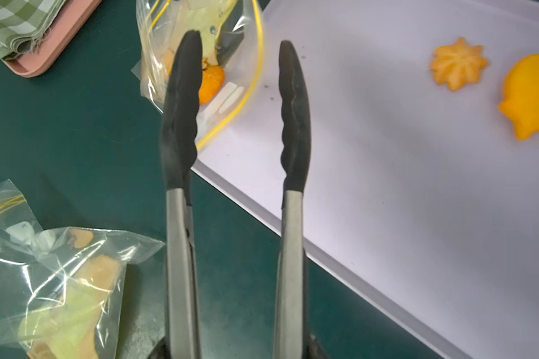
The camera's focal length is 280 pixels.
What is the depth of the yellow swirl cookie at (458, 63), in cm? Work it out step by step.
Real size ≈ 3.5 cm
Edges: (451, 45), (467, 83)
Size in the image = √((467 - 451)² + (83 - 45)²) = 41 px
Depth = focal length · real size / size in the image = 280 · 3.5 / 41 = 23.9 cm
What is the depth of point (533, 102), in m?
0.22
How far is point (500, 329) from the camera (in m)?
0.20
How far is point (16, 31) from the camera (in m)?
0.37
